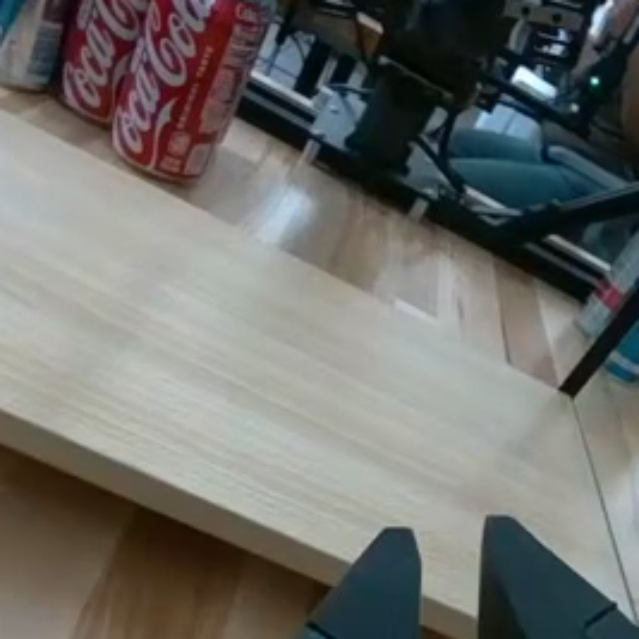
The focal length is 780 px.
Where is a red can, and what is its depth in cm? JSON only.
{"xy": [202, 41], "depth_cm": 48.0}
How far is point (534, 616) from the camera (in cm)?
7.7
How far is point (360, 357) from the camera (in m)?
0.348
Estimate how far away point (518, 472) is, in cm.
33.5
